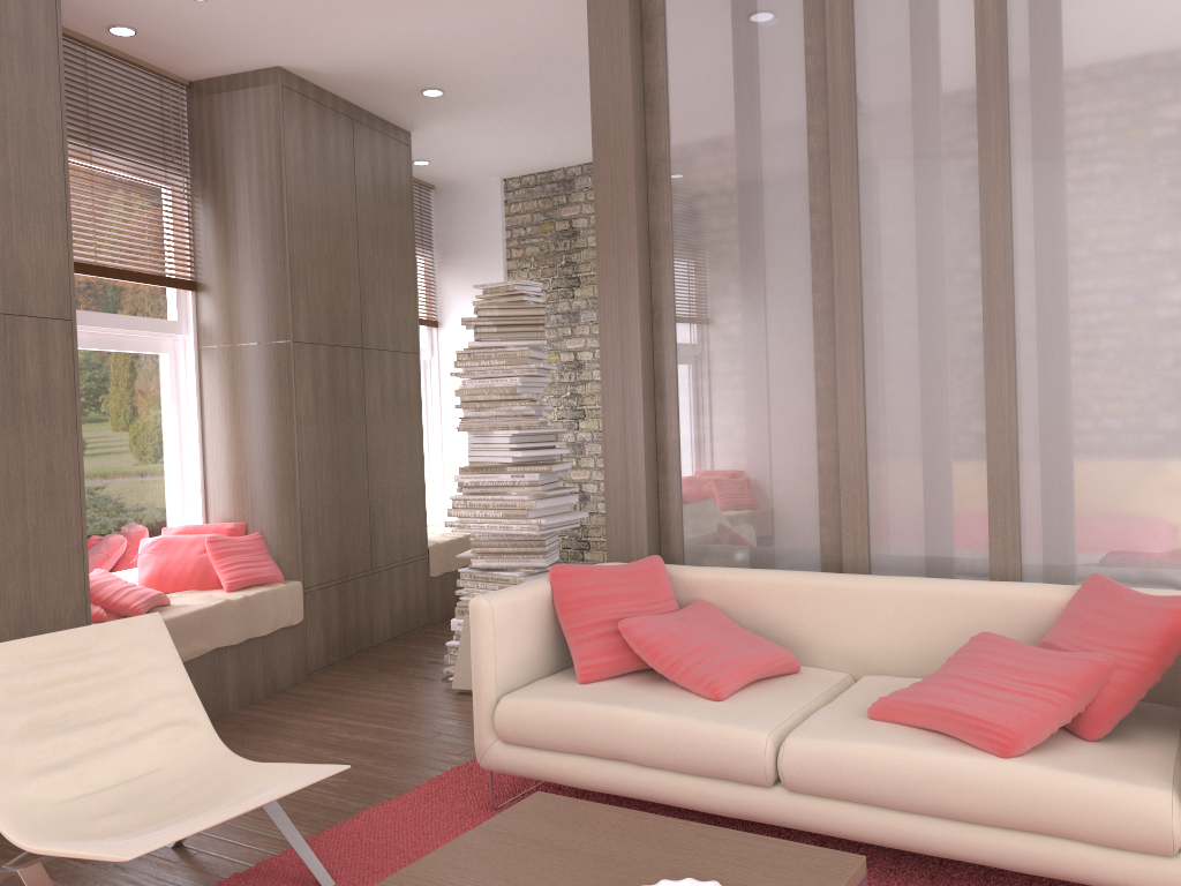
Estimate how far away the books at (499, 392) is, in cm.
546.6
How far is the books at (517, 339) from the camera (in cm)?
542.8
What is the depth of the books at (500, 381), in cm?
544.3
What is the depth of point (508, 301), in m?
5.43
